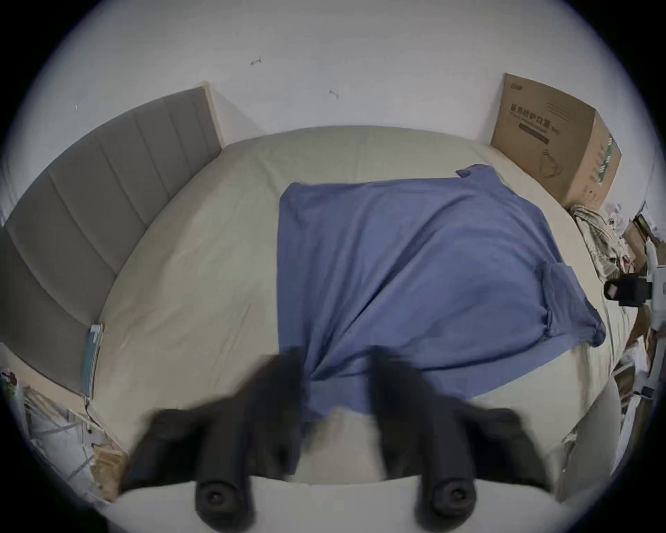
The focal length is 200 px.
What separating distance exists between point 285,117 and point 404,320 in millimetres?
988

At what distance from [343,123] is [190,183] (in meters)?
0.717

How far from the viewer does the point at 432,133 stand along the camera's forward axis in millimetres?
737

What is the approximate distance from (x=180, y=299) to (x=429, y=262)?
0.360 m

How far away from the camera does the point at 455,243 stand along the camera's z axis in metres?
0.249

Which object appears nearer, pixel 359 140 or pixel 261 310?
pixel 261 310

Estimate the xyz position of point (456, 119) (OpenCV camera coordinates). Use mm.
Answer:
(642, -775, 703)

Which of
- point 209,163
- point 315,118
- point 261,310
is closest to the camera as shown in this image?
point 261,310

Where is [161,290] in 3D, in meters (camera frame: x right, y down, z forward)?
(-0.295, 0.039, 0.253)

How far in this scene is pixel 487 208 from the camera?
30.0 cm

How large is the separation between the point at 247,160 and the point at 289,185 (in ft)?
1.011

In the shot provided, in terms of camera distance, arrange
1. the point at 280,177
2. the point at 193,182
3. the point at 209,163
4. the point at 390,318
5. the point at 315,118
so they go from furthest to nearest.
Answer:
the point at 315,118 → the point at 209,163 → the point at 193,182 → the point at 280,177 → the point at 390,318

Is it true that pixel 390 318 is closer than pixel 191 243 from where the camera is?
Yes

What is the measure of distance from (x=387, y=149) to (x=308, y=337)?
59.8cm

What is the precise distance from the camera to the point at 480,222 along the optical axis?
0.898 ft

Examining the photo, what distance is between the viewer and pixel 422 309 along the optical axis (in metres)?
0.201

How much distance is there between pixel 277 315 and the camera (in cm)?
22.2

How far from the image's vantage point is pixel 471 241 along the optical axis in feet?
0.822

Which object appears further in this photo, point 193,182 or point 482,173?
point 193,182

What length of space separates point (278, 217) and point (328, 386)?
0.283 metres

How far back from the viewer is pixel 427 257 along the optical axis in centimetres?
23.3

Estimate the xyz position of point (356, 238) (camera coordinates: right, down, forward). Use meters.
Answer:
(0.031, -0.040, 0.264)

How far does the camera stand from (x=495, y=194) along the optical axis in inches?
14.07
